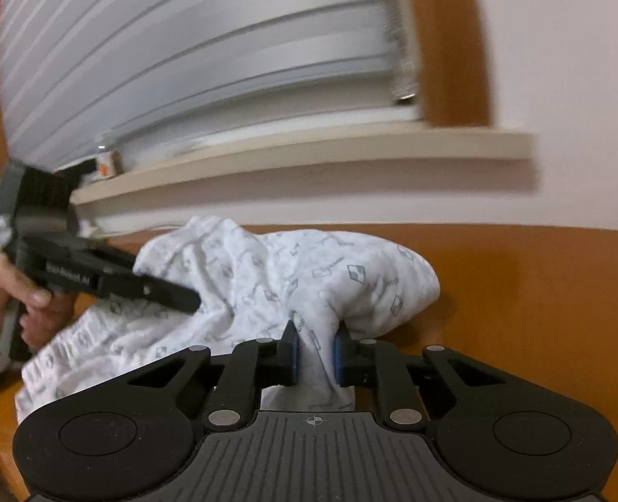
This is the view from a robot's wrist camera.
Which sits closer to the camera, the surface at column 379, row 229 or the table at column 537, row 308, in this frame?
The table at column 537, row 308

